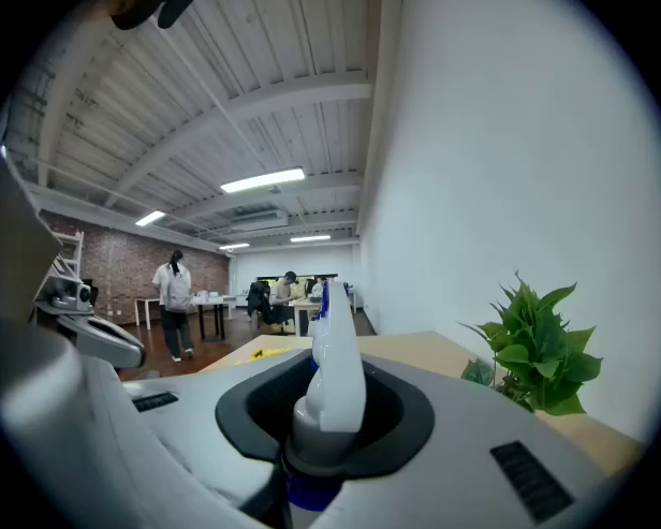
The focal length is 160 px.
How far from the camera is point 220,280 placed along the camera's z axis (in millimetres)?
4948

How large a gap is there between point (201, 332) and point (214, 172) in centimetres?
322.3

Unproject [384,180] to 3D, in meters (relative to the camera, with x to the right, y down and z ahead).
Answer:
(0.652, -1.013, 1.783)

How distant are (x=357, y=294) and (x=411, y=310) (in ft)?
12.740

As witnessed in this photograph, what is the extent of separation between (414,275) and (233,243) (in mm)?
5760

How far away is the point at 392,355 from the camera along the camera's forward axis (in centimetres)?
56.3

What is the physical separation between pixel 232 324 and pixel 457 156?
5124 millimetres

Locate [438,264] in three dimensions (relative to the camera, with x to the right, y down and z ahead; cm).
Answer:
(58.9, -0.2, 79.1)

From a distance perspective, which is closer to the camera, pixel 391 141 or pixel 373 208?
pixel 391 141

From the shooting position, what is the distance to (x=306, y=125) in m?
1.837

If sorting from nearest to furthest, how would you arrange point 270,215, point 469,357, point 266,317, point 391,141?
1. point 469,357
2. point 391,141
3. point 266,317
4. point 270,215

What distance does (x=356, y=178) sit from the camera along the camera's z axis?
299.8cm

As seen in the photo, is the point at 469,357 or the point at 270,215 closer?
the point at 469,357

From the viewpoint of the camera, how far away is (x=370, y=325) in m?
3.488

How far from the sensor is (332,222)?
4795 millimetres

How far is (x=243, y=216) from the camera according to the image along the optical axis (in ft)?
13.644

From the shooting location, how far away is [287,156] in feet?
7.944

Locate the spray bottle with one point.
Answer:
(333,359)
